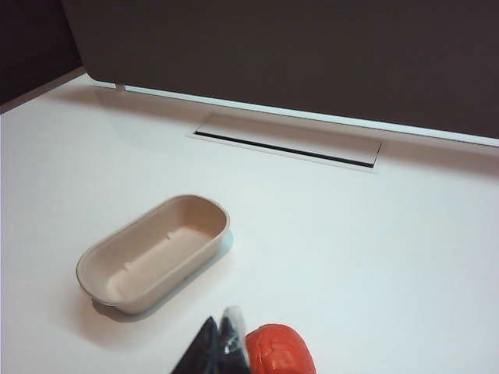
### Which is closest to the pincers, the orange or the lunchbox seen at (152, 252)?
the orange

